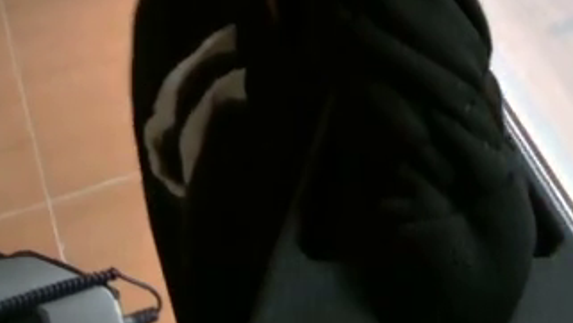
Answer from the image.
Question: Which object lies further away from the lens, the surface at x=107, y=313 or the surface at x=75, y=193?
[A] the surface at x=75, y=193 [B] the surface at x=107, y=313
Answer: A

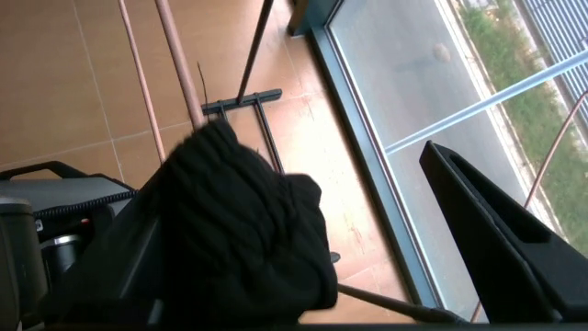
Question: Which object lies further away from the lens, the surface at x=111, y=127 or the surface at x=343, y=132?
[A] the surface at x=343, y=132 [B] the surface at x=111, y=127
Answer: A

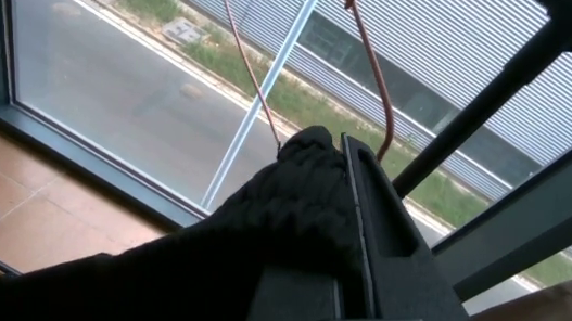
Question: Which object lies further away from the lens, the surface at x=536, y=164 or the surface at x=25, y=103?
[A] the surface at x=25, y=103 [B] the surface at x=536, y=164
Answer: A

